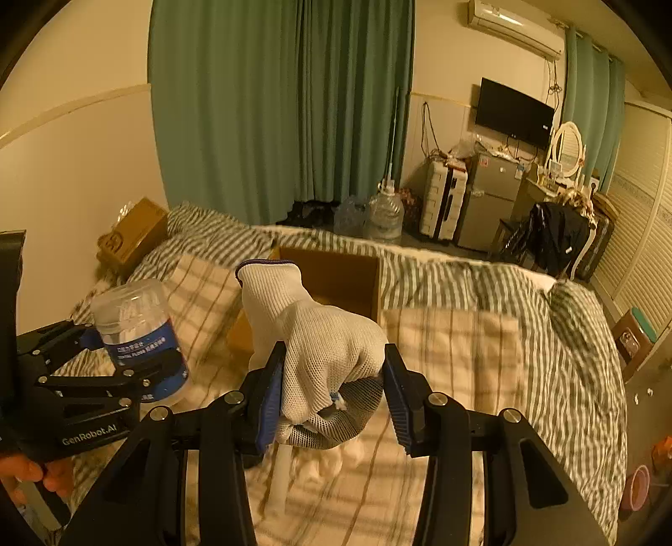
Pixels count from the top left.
Tell which is farther away: the point at (x=345, y=180) or the point at (x=407, y=273). Use a full sentence.
Answer:
Seen from the camera, of the point at (x=345, y=180) and the point at (x=407, y=273) the further one is the point at (x=345, y=180).
Quick one: how much further out is the point at (x=424, y=94) than the point at (x=359, y=280)? Use a full sentence.
Answer:
Along the viewing axis, the point at (x=424, y=94) lies beyond the point at (x=359, y=280) by 1.14m.
What's the distance to the point at (x=288, y=190) from the camera position? Use a full sentence.
Answer:
The depth at the point at (x=288, y=190) is 2.13m.
what's the gap in depth from the point at (x=259, y=220) to the point at (x=384, y=184)
Use a full sentence.
Answer:
The extra depth of the point at (x=384, y=184) over the point at (x=259, y=220) is 0.40m.
For the log: distance between the point at (x=345, y=180) and the point at (x=259, y=220)? Use a full sentence.
Answer:
The distance from the point at (x=345, y=180) to the point at (x=259, y=220) is 0.92m.
What's the as-the-crow-flies distance from the point at (x=288, y=190) to the point at (x=407, y=273)? Use a full sentence.
Answer:
The point at (x=288, y=190) and the point at (x=407, y=273) sit about 1.84m from each other.
